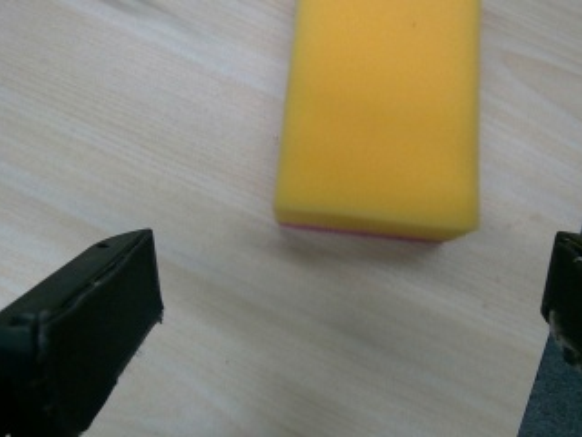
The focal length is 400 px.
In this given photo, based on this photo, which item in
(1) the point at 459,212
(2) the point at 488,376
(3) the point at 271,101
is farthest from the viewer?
(3) the point at 271,101

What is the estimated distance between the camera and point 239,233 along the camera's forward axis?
15.9cm

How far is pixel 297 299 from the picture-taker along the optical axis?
6.05 inches

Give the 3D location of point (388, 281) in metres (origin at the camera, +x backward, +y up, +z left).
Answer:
(-0.154, -0.025, -0.039)

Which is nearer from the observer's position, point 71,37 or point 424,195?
point 424,195

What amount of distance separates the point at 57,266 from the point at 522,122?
201 millimetres

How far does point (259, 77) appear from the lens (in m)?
0.172

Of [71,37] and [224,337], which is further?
[71,37]

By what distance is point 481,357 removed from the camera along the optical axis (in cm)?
14.8

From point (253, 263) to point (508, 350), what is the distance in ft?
0.345

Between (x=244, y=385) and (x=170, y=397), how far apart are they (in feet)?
0.090

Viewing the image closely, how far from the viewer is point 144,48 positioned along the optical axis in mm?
176

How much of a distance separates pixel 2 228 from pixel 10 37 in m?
0.085

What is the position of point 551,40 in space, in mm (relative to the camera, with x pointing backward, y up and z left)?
(-174, 82, -120)

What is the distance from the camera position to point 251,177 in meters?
0.164

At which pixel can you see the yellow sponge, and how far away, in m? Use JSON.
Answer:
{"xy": [381, 113], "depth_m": 0.133}

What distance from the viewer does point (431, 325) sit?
0.151m

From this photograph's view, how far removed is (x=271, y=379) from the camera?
0.149 meters
